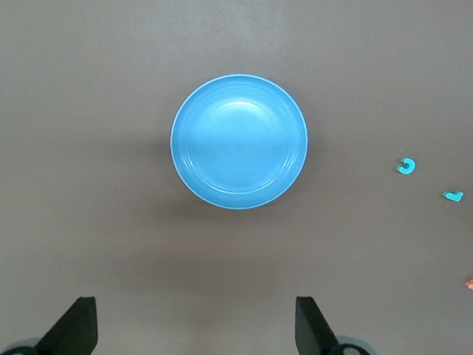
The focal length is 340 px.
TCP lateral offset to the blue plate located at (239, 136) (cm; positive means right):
4.1
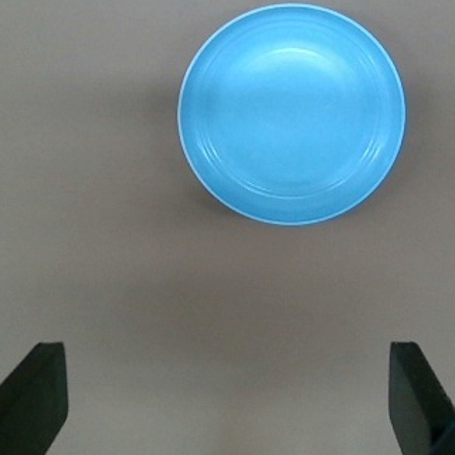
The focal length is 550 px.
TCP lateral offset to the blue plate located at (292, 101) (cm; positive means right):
3.6
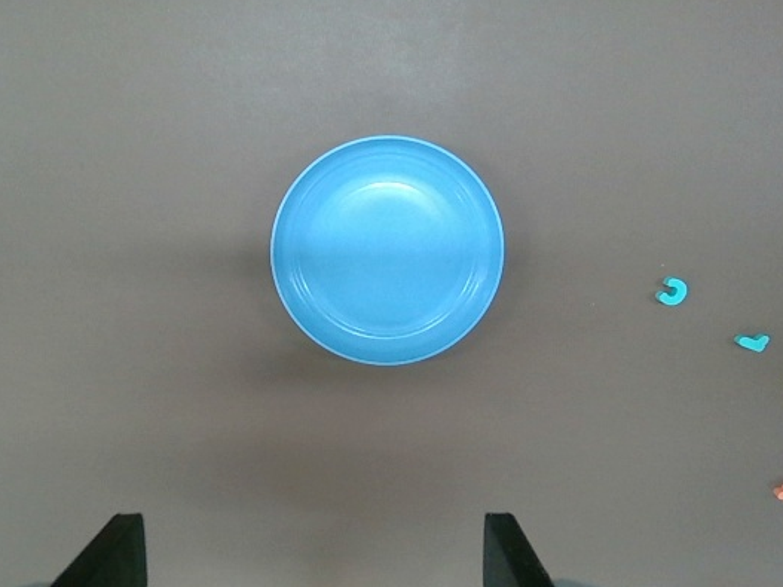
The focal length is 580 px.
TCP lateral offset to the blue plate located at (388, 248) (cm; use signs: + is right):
4.1
